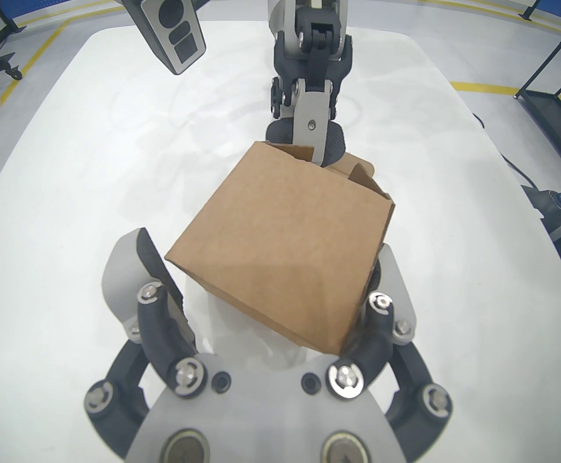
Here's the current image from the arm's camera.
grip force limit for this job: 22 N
What's the difference between how far the spot at (439, 52) is and how far the spot at (158, 71) is from the camera?

About 1.156 metres.

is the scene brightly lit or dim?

it's brightly lit, with the white surface looking quite bright.

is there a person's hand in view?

no, there's no person's hand in view.

Quick check: how far is the spot at (62, 299) from the carton at (283, 228)?

About 0.187 metres.

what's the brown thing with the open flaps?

a cardboard box

Which has more distance from the camera: the carton at (283, 228) or the spot at (62, 299)?

The spot at (62, 299).

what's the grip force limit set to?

the grip force limit is 22 N.

Depth reading at the spot at (173, 83)?

About 0.267 metres.

